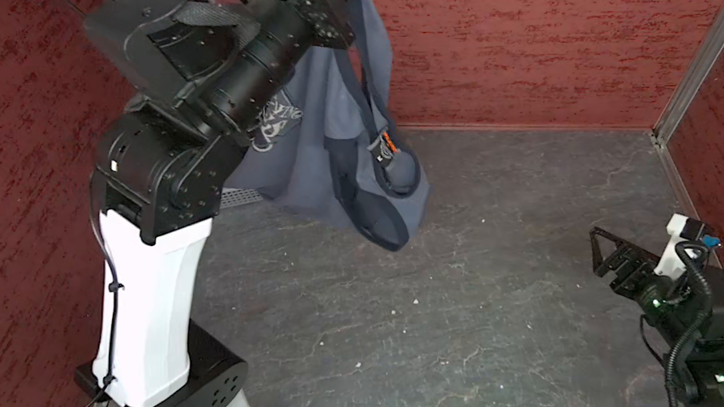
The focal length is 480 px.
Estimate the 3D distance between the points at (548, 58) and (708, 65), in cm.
36.5
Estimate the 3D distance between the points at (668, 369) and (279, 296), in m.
0.672
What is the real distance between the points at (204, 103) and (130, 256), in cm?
12.2
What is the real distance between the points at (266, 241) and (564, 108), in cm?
78.9
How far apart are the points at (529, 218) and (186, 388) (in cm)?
80.4
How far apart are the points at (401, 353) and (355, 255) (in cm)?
22.6
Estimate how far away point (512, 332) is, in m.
0.905
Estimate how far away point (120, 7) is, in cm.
28.3
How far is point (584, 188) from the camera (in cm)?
113.5
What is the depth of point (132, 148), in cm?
32.5
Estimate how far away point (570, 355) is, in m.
0.875
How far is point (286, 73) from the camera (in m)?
0.378
